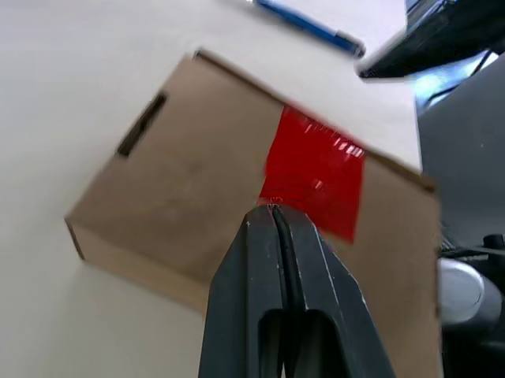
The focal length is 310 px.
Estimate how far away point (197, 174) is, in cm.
11.0
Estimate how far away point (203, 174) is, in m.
0.11
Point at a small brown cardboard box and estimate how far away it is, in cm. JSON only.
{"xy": [156, 220], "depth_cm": 9.9}
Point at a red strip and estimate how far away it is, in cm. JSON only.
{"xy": [314, 164], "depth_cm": 12.9}
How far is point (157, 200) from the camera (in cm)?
10.1
